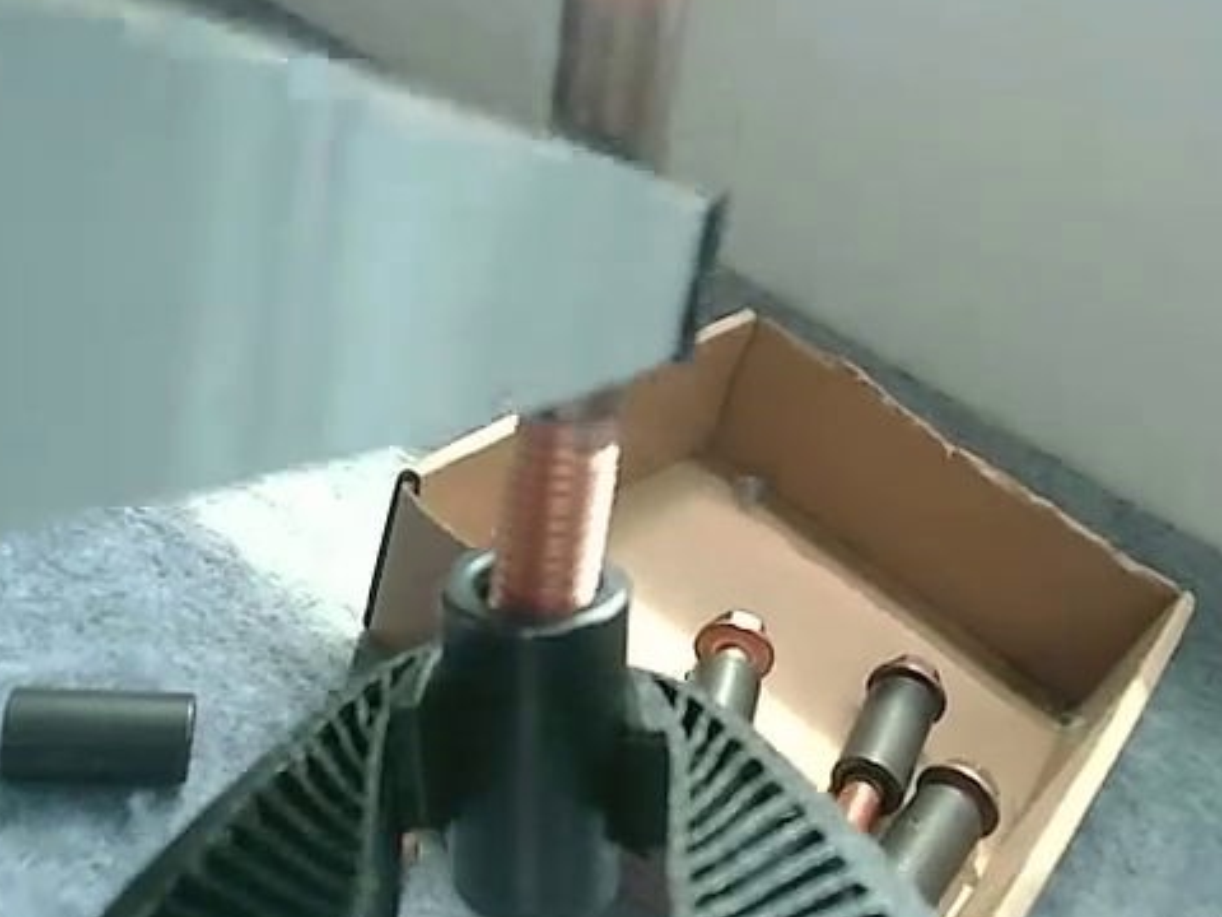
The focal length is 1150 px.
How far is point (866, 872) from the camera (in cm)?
8.9
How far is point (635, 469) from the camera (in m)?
0.35
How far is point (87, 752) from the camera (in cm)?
22.3
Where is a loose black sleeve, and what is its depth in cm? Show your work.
Pixel: (95, 734)
Endpoints: (95, 783), (98, 689)
Size in the image = √((98 − 95)² + (783 − 689)²) = 94 px
True size ≈ 1.8 cm
Depth = focal length × true size ÷ size in the image = 1150 × 1.8 ÷ 94 = 22.0 cm
